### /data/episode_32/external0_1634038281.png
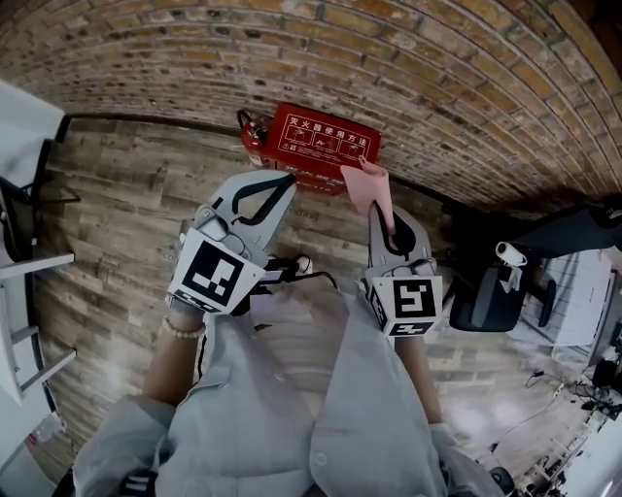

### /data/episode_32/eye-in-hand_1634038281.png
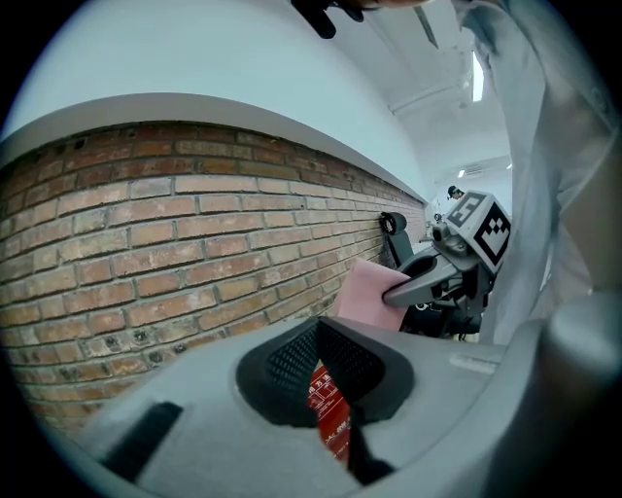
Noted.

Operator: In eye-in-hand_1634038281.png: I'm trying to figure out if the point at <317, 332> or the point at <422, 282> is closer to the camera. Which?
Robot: The point at <317, 332>.
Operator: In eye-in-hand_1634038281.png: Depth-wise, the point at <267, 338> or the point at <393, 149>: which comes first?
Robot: The point at <267, 338>.
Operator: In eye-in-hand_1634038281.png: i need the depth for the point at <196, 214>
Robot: 312 millimetres.
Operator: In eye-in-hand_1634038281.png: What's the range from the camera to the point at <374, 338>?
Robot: 71 millimetres.
